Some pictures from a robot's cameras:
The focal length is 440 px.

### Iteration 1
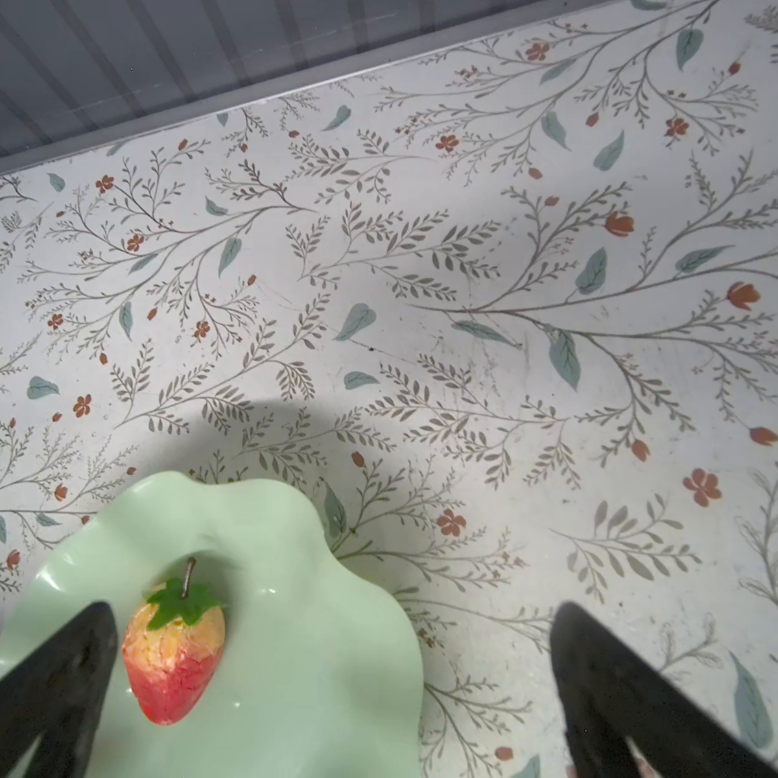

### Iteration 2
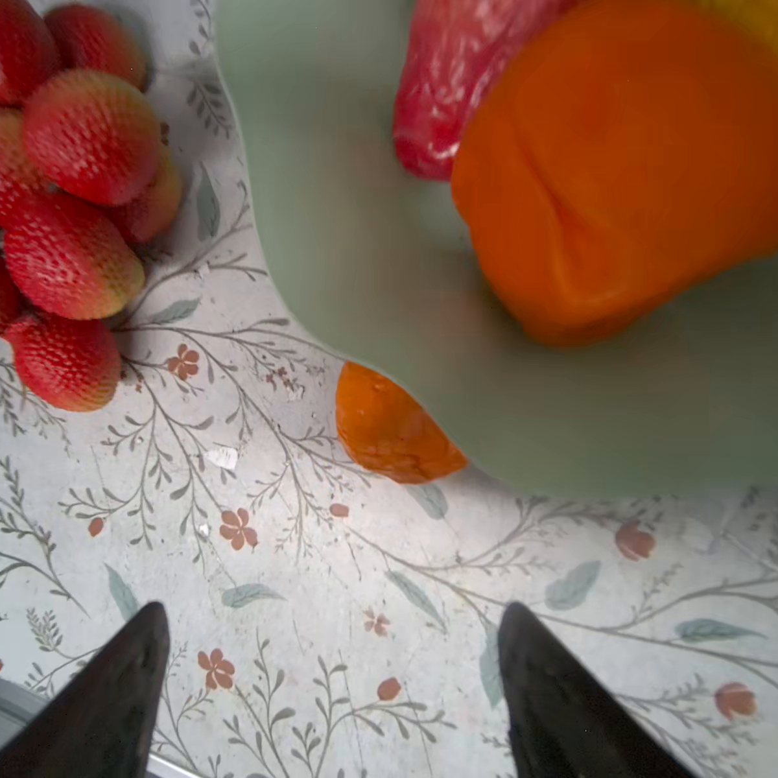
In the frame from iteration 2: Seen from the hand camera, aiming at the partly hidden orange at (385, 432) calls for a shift up.
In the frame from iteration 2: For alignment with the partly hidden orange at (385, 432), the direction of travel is right.
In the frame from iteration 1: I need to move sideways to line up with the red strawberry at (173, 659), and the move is 7.8 centimetres to the left.
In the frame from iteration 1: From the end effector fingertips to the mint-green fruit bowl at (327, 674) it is 17.2 centimetres.
